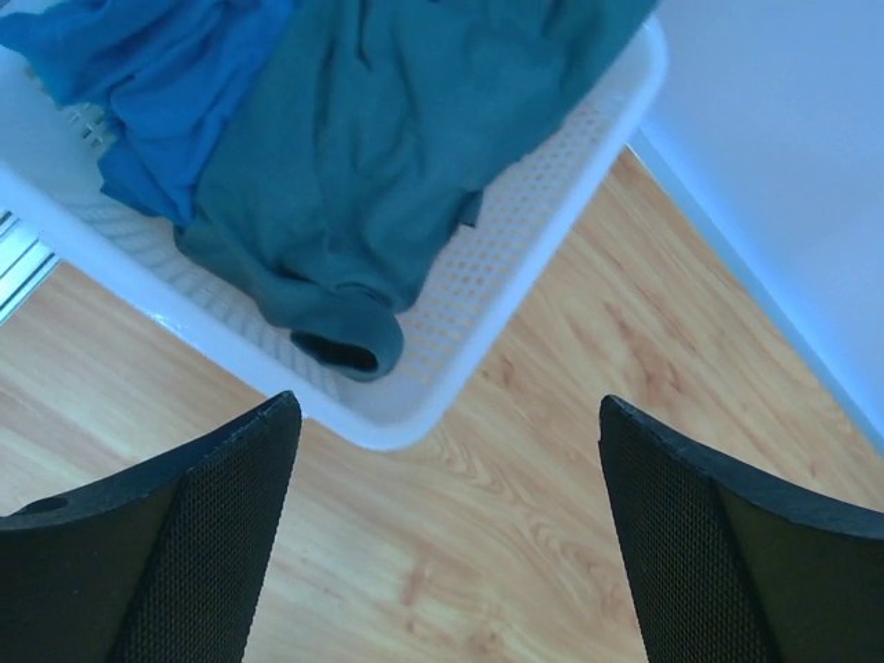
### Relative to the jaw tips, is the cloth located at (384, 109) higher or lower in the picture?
Higher

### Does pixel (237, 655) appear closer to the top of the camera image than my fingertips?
No

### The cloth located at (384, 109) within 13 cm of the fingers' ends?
No

